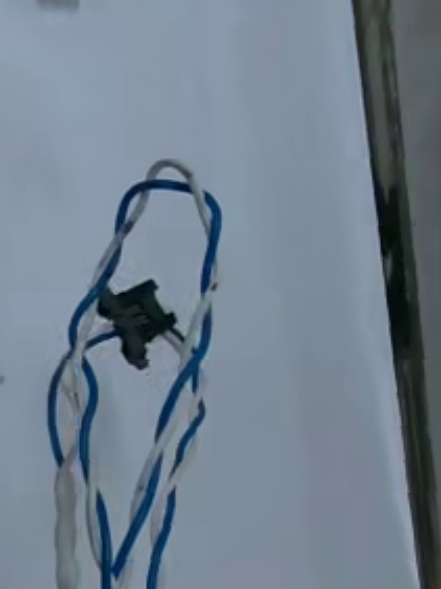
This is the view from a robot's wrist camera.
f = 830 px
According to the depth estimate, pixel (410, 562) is 194 mm from the camera.
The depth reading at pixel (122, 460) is 173 mm.
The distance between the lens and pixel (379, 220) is 193 mm.
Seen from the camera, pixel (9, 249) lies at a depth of 167 mm.
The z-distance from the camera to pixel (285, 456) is 185 mm.
